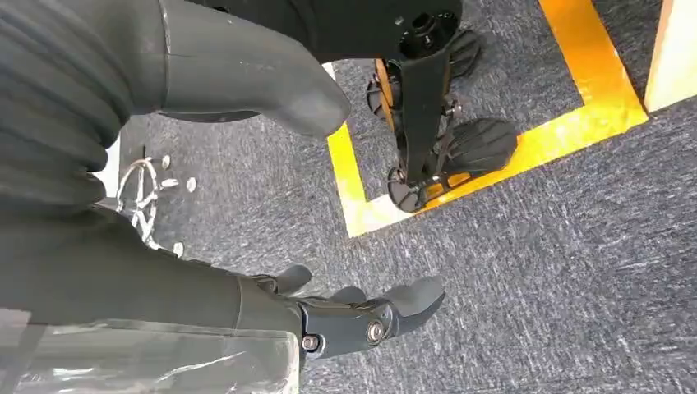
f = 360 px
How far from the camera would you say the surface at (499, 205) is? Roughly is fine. 0.61 m
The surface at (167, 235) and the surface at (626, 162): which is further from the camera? the surface at (167, 235)
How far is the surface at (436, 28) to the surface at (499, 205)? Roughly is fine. 0.40 m
